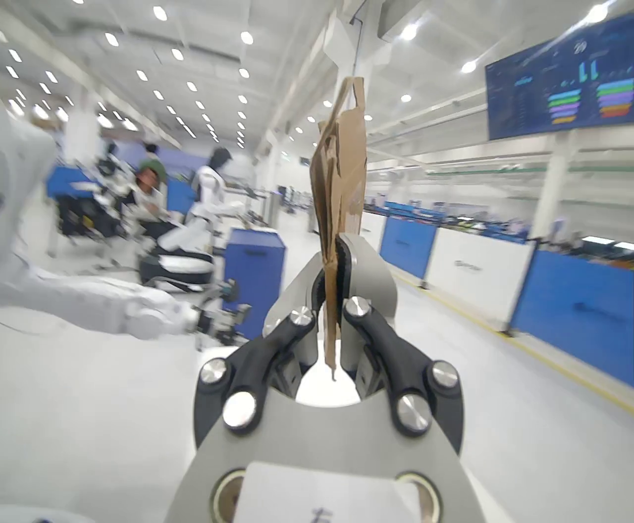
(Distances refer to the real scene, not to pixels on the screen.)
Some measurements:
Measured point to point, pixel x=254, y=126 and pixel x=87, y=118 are 12.2 ft apart.
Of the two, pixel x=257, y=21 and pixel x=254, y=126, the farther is pixel x=254, y=126.
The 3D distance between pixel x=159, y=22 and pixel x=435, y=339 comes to 19.7 ft.
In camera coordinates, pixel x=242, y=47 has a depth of 13.3 ft.
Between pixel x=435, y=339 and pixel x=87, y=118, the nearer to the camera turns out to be pixel x=435, y=339.
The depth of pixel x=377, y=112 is 17.3 ft.
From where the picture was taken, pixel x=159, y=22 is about 11.1 ft away.
